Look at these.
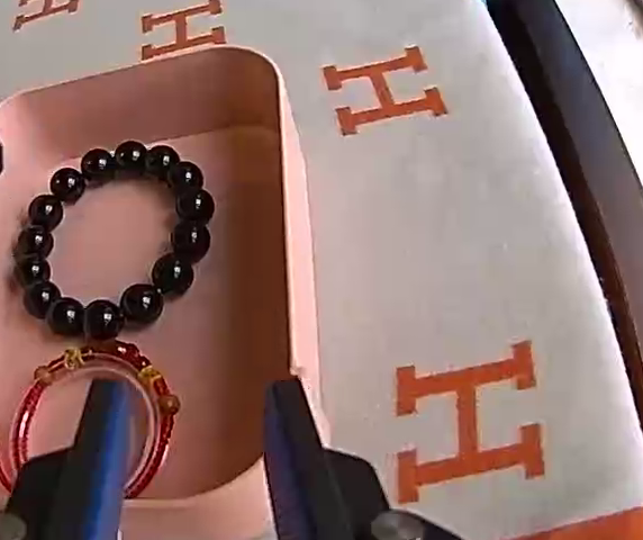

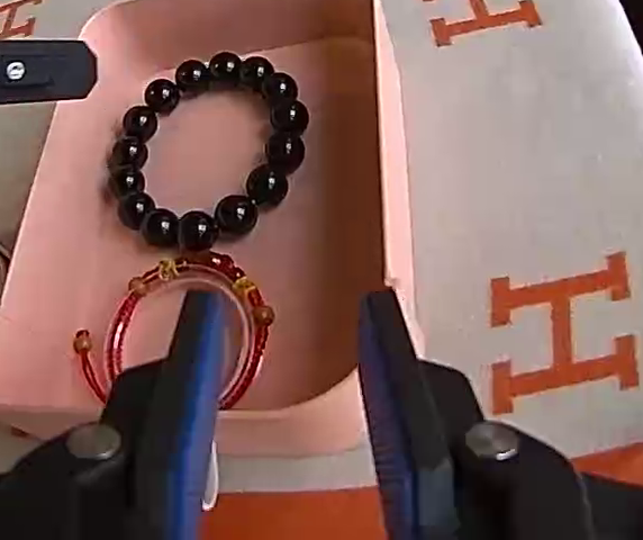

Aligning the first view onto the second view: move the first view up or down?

up

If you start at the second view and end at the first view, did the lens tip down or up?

up

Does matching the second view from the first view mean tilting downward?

yes

